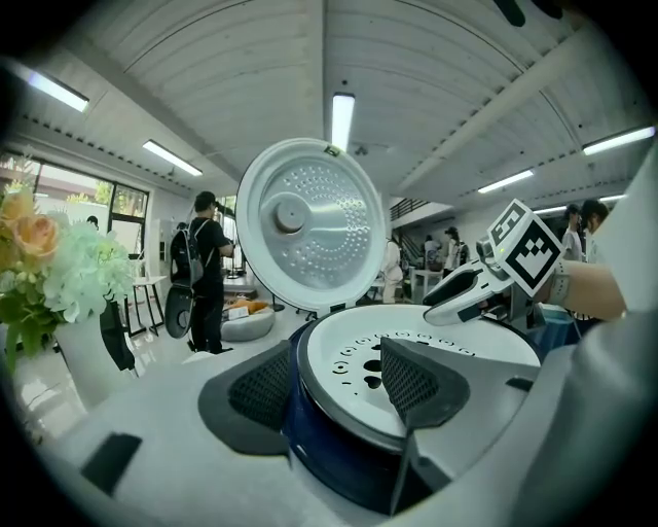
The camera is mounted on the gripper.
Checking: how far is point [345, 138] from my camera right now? Approximately 1.60 meters.
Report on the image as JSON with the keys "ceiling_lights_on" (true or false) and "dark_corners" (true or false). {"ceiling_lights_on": true, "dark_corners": true}
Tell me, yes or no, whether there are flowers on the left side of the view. Yes, there are flowers on the left side.
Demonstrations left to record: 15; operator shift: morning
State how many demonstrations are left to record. There are 15 demonstrations left to record.
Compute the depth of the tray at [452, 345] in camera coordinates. The camera is 0.17 meters from the tray at [452, 345].
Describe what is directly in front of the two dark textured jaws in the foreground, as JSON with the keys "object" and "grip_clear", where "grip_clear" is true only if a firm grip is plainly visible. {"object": "round dark blue pot-like appliance", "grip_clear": false}
